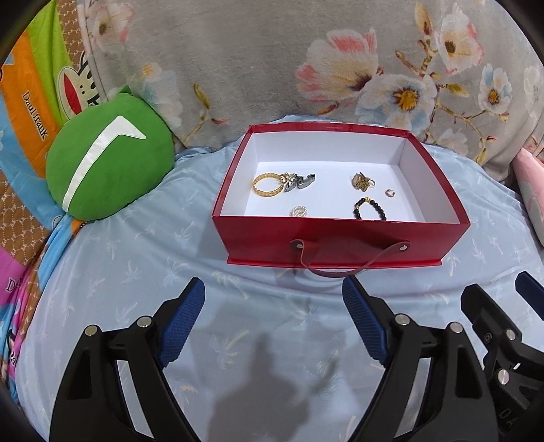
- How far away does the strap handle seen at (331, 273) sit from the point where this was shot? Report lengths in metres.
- roughly 0.238 metres
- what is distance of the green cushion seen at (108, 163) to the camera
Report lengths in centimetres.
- roughly 34.6 centimetres
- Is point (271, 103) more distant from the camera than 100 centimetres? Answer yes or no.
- no
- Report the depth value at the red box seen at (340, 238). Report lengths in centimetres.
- roughly 21.8 centimetres
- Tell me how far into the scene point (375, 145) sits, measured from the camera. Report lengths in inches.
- roughly 14.4 inches
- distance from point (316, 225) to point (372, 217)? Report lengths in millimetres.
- roughly 155 millimetres
